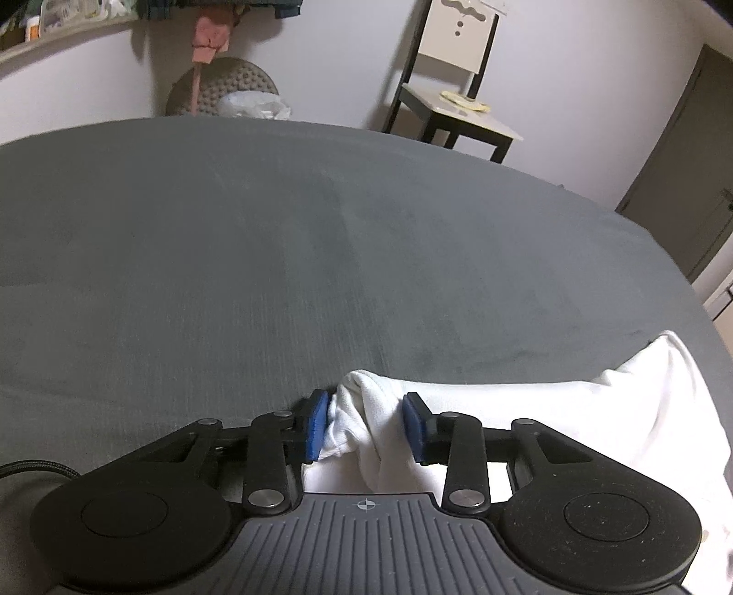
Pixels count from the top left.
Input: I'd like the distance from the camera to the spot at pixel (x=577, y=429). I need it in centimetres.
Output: Approx. 16.3 cm
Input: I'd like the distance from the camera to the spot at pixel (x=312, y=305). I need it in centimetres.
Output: Approx. 19.6 cm
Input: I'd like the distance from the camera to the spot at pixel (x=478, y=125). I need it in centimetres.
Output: Approx. 103.8 cm
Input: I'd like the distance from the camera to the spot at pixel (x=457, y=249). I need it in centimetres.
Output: Approx. 27.1 cm
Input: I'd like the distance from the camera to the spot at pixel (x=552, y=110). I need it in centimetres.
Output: Approx. 145.2 cm
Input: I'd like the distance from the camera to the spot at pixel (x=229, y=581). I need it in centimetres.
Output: Approx. 4.3 cm
